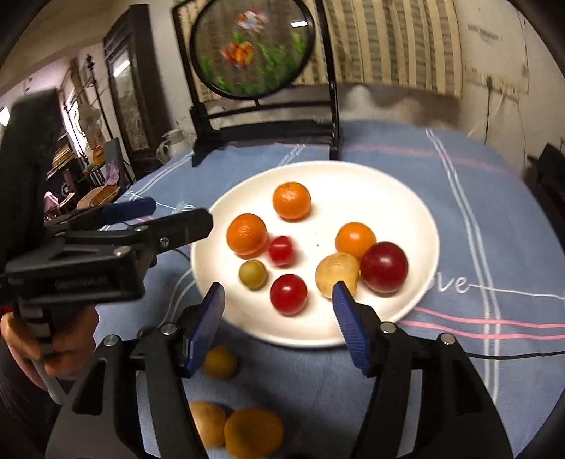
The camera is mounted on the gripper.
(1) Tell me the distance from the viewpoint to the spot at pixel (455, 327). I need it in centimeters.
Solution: 12.3 centimeters
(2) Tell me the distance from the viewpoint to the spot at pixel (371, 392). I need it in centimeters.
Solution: 11.0 centimeters
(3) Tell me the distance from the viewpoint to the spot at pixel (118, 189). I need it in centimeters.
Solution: 149.4 centimeters
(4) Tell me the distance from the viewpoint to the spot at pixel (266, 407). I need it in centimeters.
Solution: 11.9 centimeters
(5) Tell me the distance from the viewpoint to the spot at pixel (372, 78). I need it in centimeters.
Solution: 68.7 centimeters
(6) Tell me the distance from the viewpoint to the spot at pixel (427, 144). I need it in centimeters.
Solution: 35.3 centimeters
